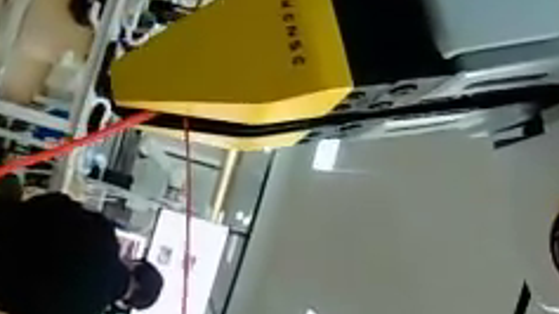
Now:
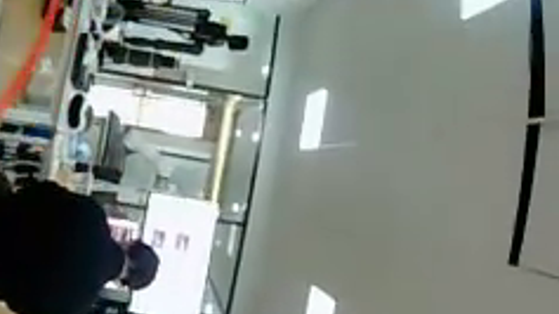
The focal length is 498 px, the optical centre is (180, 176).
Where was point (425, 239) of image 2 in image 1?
[430, 284]
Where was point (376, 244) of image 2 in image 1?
[379, 279]
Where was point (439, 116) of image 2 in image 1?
[459, 162]
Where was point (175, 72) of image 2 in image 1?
hidden
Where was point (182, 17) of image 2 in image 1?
hidden
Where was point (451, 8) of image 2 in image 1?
hidden
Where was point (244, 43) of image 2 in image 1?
hidden
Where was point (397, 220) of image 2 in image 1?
[403, 259]
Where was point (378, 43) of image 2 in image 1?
hidden
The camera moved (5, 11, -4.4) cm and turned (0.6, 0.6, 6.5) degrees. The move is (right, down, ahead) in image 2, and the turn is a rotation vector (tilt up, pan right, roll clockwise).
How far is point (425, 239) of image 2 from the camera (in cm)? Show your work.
Same point in image 1: (430, 284)
Lens distortion: too large to triangulate
Depth ≈ 246.3 cm
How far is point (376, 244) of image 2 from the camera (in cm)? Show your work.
Same point in image 1: (379, 279)
Lens distortion: too large to triangulate
Depth ≈ 307.4 cm
